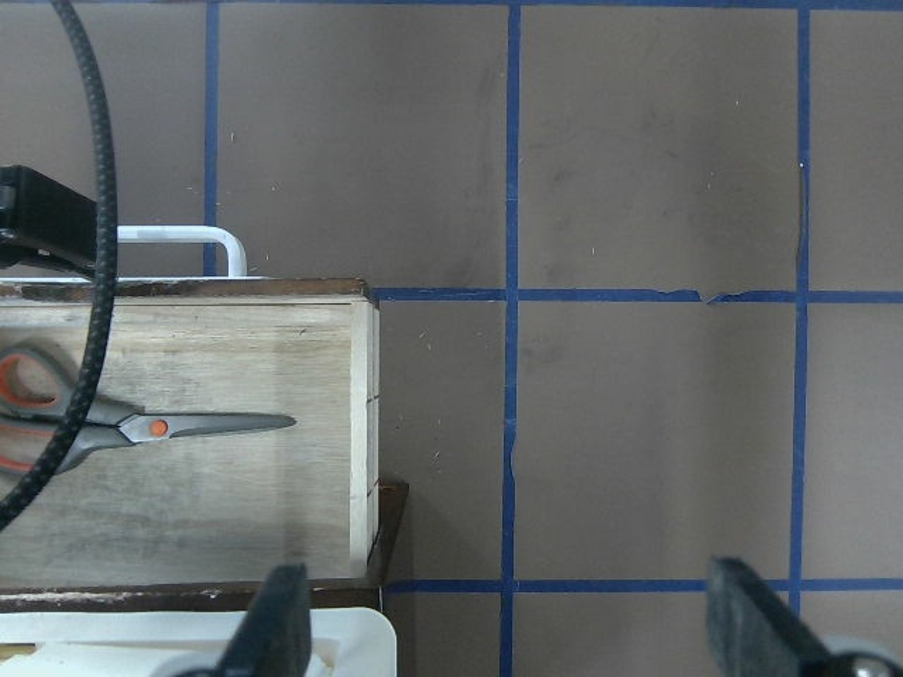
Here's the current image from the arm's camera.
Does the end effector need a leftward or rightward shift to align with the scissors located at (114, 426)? Left.
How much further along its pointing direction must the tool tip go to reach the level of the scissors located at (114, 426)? It's 22.9 centimetres.
